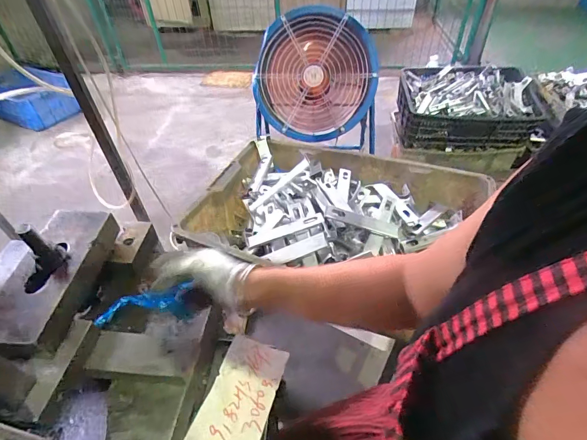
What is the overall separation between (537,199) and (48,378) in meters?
0.485

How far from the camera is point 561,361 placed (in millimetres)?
151

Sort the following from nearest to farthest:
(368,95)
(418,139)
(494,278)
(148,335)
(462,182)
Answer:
(494,278), (148,335), (462,182), (368,95), (418,139)

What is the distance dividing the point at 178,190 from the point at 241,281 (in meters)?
1.671

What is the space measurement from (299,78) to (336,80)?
14.2 centimetres

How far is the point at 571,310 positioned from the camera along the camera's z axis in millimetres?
154

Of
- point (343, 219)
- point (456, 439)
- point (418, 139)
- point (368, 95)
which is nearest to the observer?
point (456, 439)

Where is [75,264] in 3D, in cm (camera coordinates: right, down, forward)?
(-28.1, 5.7, 44.9)

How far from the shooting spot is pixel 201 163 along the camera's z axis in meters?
2.092

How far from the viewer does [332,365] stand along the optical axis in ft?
4.059

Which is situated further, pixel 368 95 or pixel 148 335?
pixel 368 95

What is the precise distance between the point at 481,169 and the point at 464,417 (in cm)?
176.8

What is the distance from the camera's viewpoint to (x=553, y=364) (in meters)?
0.153

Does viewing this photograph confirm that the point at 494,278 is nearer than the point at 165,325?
Yes

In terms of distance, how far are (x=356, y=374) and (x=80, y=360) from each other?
38.88 inches

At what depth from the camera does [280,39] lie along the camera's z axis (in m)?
1.224

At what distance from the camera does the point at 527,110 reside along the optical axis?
5.072 feet

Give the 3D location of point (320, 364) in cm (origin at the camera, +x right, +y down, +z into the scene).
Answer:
(9.5, 51.8, 124.5)

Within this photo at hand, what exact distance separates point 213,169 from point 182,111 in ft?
2.756

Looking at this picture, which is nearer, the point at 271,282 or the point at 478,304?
the point at 478,304

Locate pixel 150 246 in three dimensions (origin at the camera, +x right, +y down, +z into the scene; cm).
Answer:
(-23.4, 4.4, 56.9)

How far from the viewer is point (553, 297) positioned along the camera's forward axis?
16.3 cm

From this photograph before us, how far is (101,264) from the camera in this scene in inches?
20.10
